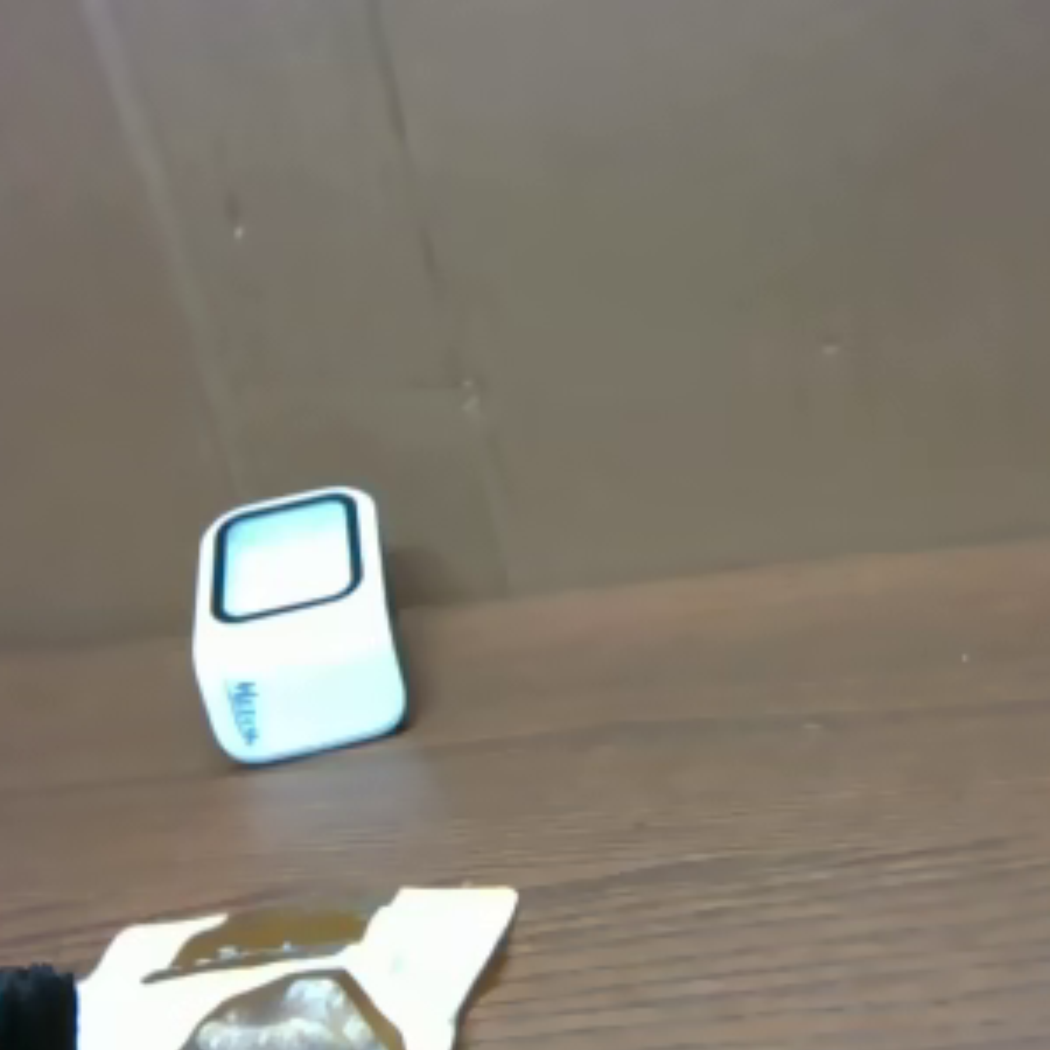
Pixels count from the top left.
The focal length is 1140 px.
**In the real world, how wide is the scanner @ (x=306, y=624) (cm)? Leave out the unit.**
9.2

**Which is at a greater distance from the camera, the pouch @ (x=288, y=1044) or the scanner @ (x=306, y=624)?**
scanner

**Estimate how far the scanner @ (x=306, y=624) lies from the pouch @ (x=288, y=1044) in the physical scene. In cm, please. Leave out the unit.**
23.2

